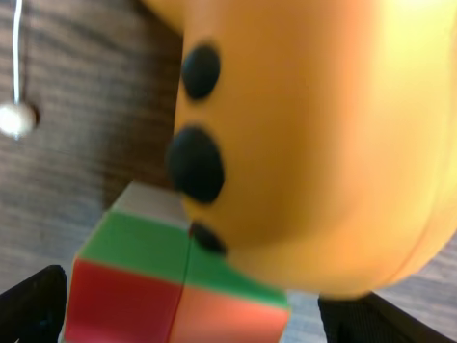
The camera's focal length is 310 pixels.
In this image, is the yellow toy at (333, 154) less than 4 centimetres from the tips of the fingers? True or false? False
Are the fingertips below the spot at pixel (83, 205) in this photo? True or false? True
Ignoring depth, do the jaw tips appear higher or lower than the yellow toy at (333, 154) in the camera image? Lower
